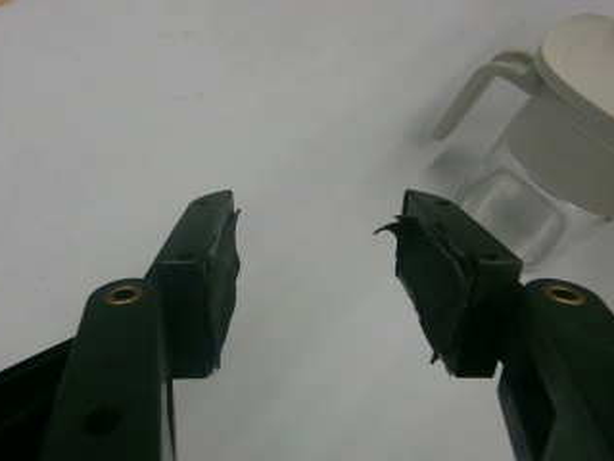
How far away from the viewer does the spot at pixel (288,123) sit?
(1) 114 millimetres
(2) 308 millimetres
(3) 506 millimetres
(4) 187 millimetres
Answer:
2
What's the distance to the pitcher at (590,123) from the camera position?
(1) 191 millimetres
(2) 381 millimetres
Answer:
1
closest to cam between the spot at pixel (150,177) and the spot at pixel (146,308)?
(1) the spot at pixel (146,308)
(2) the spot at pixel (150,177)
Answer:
1
